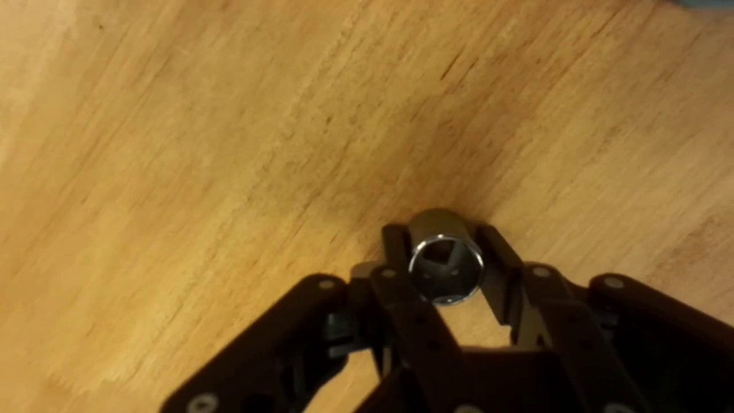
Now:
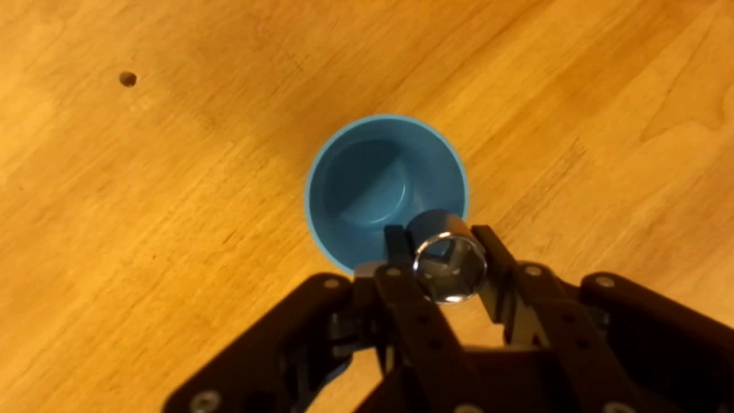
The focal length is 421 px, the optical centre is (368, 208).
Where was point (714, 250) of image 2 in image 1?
out of view
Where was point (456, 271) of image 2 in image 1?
moved
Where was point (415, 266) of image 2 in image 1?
moved
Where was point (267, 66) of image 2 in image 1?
out of view
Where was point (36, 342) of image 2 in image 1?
[172, 284]
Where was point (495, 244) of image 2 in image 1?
on the gripper
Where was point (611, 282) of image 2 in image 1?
on the gripper
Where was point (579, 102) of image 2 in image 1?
out of view
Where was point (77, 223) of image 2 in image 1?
[189, 85]
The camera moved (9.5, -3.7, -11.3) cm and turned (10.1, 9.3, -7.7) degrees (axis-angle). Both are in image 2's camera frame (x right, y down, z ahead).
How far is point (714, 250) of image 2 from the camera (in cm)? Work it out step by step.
Match in image 1: out of view, so can't triangulate
Depth by eye ~ 30.8 cm
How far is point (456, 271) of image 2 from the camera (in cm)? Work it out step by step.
Match in image 1: it moved, so can't triangulate
Depth by eye ~ 15.6 cm
